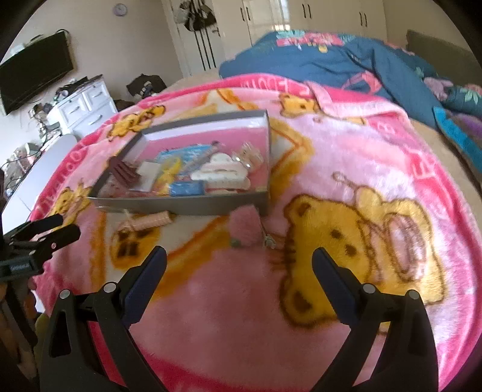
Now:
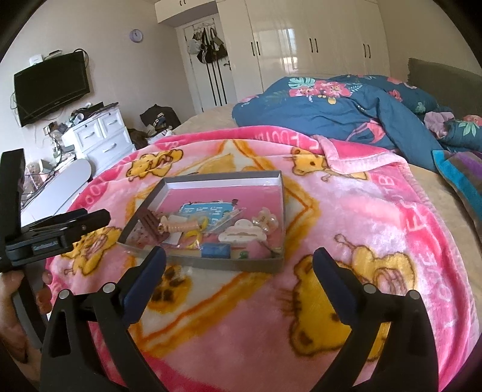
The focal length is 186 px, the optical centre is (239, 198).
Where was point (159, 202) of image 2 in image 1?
[136, 155]
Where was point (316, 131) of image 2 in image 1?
[306, 77]
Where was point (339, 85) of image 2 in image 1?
[331, 35]
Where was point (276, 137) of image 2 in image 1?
[263, 84]
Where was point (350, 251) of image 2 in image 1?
[352, 192]
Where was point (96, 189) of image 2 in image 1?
[77, 155]
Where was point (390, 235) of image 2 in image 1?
[396, 179]
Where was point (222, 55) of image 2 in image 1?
[210, 22]
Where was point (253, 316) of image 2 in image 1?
[232, 270]
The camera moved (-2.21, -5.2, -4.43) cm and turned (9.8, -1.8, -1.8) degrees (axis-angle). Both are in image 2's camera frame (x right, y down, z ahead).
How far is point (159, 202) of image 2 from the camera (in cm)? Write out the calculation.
Match in image 1: (136, 155)
Lens distortion: too large to triangulate
Depth ≈ 43.3 cm
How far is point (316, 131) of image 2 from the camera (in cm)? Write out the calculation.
Match in image 1: (306, 77)
Lens distortion: too large to triangulate
Depth ≈ 50.1 cm
